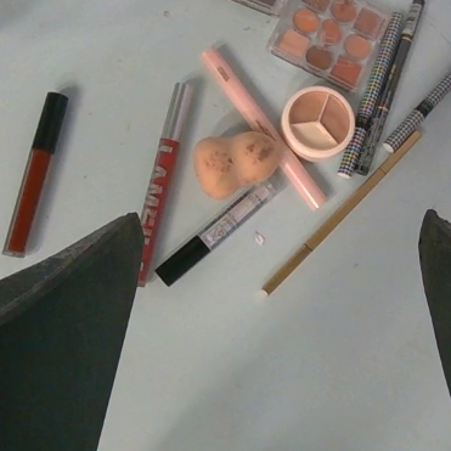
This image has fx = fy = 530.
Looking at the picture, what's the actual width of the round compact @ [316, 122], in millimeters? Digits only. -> 49
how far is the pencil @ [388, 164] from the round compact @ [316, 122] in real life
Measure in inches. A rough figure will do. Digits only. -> 2
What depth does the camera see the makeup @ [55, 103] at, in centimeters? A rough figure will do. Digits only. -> 33
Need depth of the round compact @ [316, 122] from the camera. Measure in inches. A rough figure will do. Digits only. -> 14
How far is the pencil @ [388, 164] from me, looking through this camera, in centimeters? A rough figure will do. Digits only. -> 36
